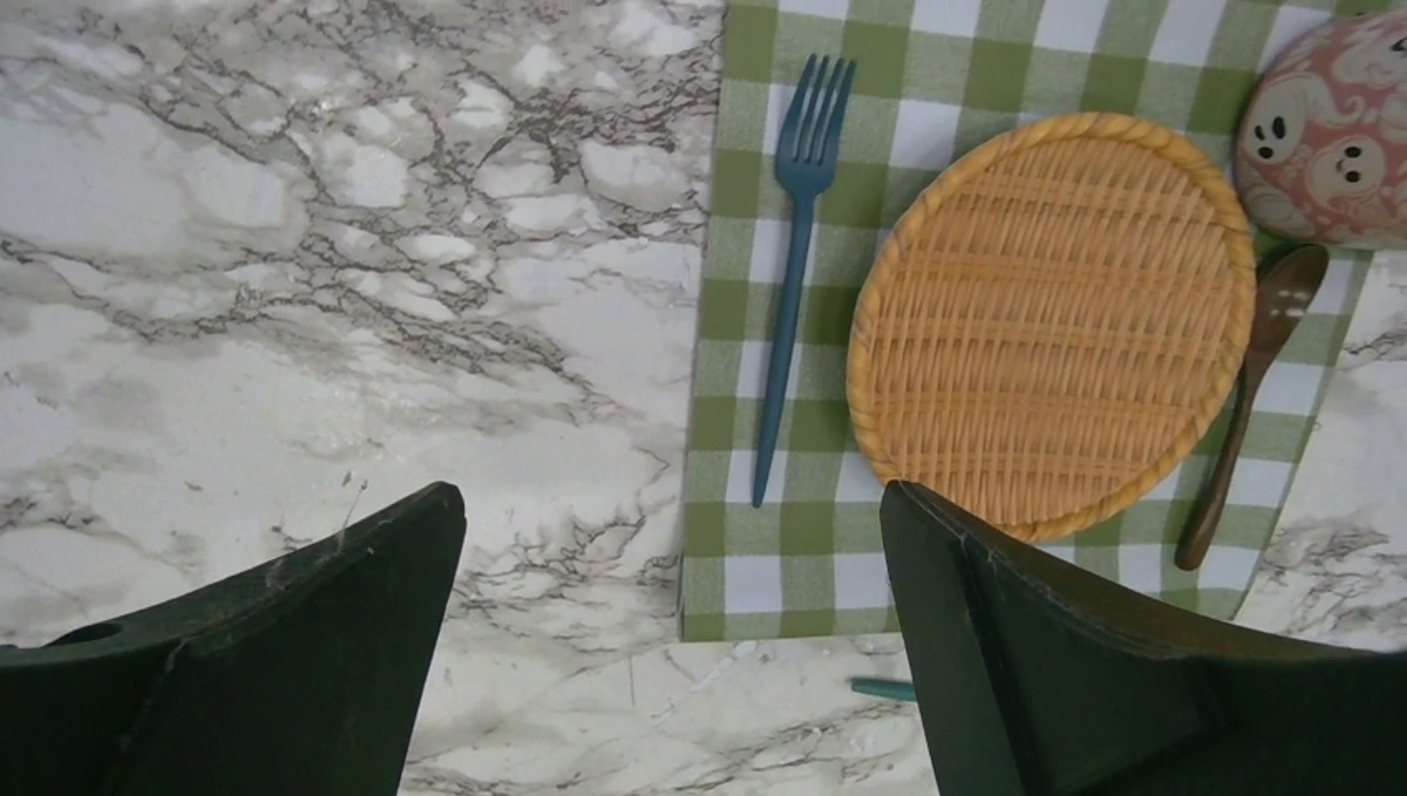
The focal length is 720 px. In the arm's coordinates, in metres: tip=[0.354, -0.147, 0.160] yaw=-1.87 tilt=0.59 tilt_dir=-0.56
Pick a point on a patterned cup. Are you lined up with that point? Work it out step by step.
Patterned cup: at (1321, 136)
Where the gripper would land: (624, 347)
Gap right in the picture: about 0.249 m
Gap up in the picture: about 0.080 m
Picture right, in the arm's axes = (cos(yaw), sin(yaw)) = (cos(-1.87), sin(-1.87)) = (-0.295, -0.956)
Picture up, in the arm's axes = (-sin(yaw), cos(yaw)) = (0.956, -0.295)
Move = gap right * picture right + gap up * picture up = 0.249 * (-0.295, -0.956) + 0.080 * (0.956, -0.295) = (0.003, -0.262) m
Goal = tip + move = (0.354, -0.147) + (0.003, -0.262) = (0.357, -0.409) m
Length of the move = sqrt(0.003^2 + (-0.262)^2) = 0.262 m
Lined up (within 0.02 m)? 0.262 >= 0.02, so no
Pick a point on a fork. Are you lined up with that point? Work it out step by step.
Fork: at (808, 141)
Where the gripper would land: (624, 347)
Gap right in the picture: about 0.069 m
Gap up in the picture: about 0.077 m
Picture right, in the arm's axes = (cos(yaw), sin(yaw)) = (cos(-1.87), sin(-1.87)) = (-0.295, -0.956)
Picture up, in the arm's axes = (-sin(yaw), cos(yaw)) = (0.956, -0.295)
Move = gap right * picture right + gap up * picture up = 0.069 * (-0.295, -0.956) + 0.077 * (0.956, -0.295) = (0.053, -0.089) m
Goal = tip + move = (0.354, -0.147) + (0.053, -0.089) = (0.407, -0.236) m
Length of the move = sqrt(0.053^2 + (-0.089)^2) = 0.104 m
Lined up (within 0.02 m)? 0.104 >= 0.02, so no
